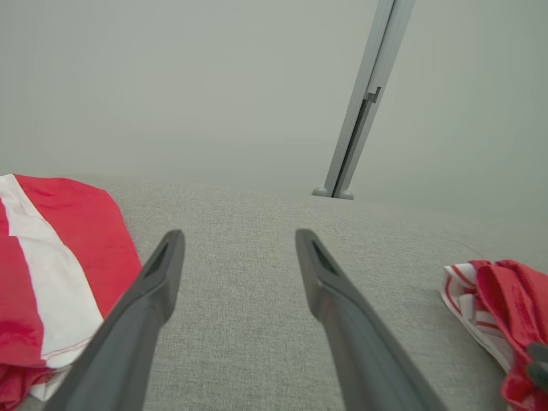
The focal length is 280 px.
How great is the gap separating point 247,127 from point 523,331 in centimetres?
61.5

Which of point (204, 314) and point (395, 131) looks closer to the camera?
point (204, 314)

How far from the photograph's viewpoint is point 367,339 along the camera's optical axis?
6.5 centimetres

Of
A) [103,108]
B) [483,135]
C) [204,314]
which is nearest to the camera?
[204,314]

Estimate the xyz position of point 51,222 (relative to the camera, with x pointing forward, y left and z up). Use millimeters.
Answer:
(254, 221, -16)

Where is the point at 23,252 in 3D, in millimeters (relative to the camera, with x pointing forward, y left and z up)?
(194, 195, -36)

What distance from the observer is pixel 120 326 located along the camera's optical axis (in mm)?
60

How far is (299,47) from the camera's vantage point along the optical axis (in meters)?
0.61

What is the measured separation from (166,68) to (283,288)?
0.59m

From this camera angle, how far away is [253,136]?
70.2 centimetres

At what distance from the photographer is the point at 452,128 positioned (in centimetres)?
71.9

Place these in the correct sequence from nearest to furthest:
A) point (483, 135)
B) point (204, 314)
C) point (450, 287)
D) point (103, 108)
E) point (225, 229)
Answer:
point (204, 314) < point (450, 287) < point (225, 229) < point (103, 108) < point (483, 135)

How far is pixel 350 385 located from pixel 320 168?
0.71 metres

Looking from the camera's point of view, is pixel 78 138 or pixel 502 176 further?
pixel 502 176

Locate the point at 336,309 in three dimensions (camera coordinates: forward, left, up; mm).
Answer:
(74, -16, -28)

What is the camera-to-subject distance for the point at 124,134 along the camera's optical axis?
679 millimetres

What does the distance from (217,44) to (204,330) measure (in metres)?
0.60

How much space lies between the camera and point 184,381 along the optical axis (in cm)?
16.1

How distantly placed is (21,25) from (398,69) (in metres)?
0.83

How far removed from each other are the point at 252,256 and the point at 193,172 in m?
0.52

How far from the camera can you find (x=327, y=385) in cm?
17.6

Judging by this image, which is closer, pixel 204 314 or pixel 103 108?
pixel 204 314

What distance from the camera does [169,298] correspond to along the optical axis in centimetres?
7.6
